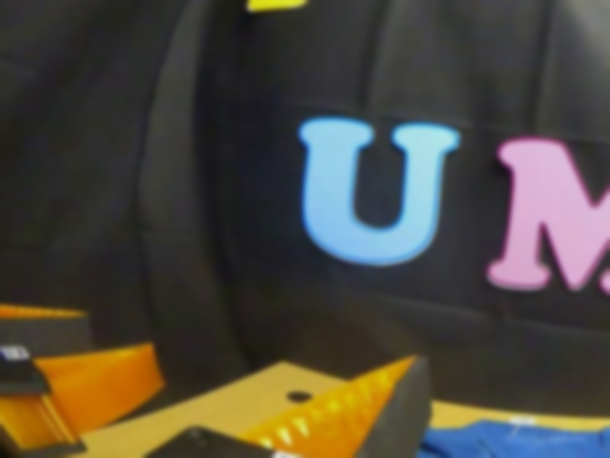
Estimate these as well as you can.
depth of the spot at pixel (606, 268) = 58.5 cm
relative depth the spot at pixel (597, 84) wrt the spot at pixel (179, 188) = -33.7 cm
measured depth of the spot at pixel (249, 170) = 92.4 cm
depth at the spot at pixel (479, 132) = 70.0 cm
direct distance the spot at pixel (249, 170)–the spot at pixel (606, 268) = 73.6 cm
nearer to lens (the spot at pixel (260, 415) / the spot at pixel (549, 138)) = The spot at pixel (549, 138)
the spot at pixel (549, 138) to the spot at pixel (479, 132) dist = 12.8 cm
